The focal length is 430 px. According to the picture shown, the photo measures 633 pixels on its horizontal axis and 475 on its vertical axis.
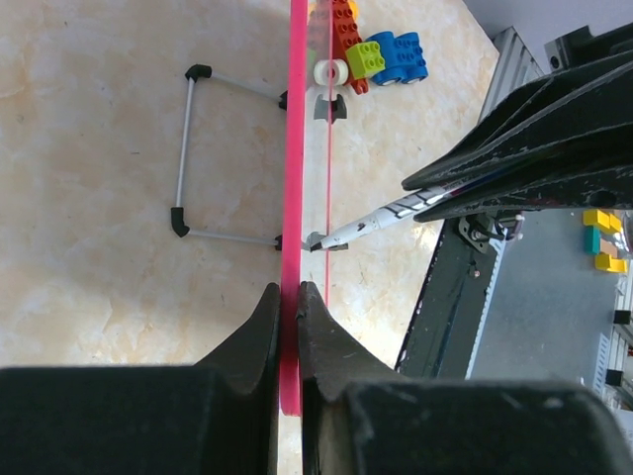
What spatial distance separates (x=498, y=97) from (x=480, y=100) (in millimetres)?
50

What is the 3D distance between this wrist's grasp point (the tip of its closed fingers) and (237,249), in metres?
0.251

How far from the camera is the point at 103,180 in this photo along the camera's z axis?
1.069 feet

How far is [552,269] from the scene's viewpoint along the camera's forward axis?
2.436 feet

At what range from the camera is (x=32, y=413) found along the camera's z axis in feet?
0.101

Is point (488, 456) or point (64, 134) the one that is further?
point (64, 134)

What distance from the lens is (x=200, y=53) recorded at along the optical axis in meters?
0.388

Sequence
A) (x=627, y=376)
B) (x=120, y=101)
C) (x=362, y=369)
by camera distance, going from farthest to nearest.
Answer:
(x=627, y=376), (x=120, y=101), (x=362, y=369)

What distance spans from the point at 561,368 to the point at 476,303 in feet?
0.828

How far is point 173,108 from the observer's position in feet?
1.204

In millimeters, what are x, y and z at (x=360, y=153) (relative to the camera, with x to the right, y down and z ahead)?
(51, -97, 502)

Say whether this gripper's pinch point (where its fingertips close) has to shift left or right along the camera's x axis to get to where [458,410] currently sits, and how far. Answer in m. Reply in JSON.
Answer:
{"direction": "right", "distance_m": 0.019}

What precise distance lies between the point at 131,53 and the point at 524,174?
1.051 ft

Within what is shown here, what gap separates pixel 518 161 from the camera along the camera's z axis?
18.3cm

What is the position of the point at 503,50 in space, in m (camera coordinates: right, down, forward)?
(0.314, -0.313, 0.731)

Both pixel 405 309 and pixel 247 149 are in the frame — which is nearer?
pixel 247 149

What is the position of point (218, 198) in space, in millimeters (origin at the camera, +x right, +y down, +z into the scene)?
(-90, -36, 386)

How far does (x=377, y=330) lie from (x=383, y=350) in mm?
26

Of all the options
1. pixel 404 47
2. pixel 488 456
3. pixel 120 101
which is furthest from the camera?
pixel 404 47

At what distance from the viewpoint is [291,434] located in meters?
0.081

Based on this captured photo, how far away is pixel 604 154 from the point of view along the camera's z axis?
16.7cm

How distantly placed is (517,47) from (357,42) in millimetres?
424

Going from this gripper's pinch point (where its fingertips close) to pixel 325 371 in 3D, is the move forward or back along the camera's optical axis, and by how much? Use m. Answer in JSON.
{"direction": "back", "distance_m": 0.073}

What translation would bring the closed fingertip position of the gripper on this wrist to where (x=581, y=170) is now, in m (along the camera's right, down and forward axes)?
(0.111, -0.045, 0.021)

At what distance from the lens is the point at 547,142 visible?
0.172 m

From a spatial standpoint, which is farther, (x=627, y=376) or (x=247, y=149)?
(x=627, y=376)

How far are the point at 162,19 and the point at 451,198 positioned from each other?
1.026 feet
